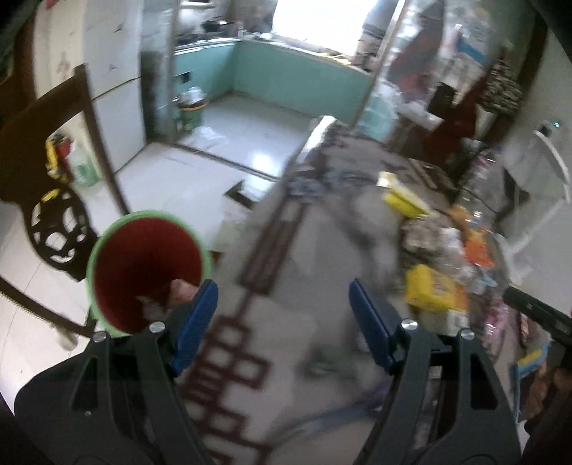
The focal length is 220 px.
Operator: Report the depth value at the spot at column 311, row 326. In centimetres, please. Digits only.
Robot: 24.3
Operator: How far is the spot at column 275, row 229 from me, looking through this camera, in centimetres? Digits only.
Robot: 32.0
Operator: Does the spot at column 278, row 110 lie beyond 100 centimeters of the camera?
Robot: Yes
